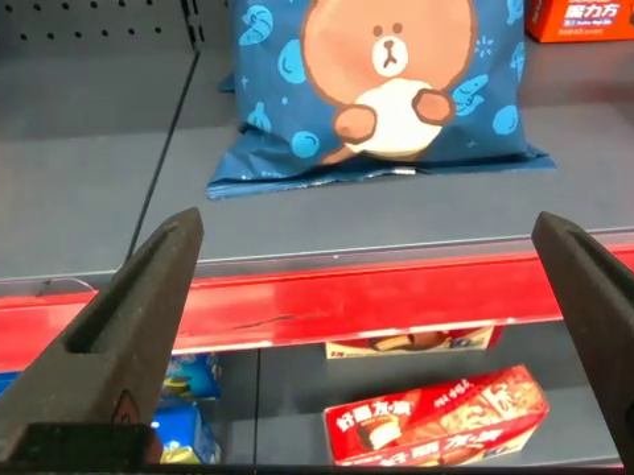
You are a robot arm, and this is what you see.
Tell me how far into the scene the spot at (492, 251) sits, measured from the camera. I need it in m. Maybe 0.225 meters.
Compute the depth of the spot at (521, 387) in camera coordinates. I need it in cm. Roughly 48.6 centimeters.
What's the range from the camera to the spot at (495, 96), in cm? About 24.4 centimeters from the camera.
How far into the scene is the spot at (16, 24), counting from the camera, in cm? I'd estimate 41.6 centimeters.
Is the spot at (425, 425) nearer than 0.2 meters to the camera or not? nope
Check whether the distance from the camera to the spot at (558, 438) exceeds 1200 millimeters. nope
